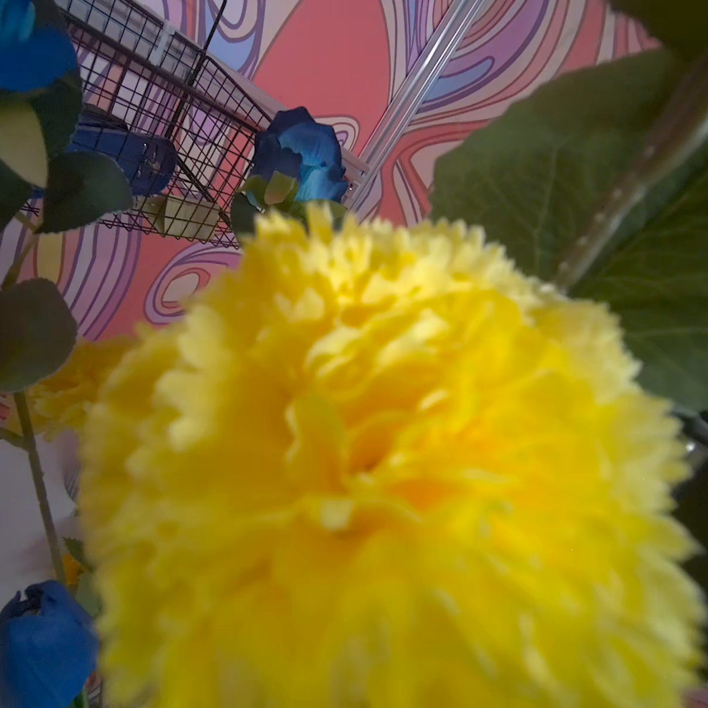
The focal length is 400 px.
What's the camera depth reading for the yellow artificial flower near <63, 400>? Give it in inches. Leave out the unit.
5.9

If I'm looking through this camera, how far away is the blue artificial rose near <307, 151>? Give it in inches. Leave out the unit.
9.2

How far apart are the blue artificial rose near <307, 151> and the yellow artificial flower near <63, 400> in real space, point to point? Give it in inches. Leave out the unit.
7.0

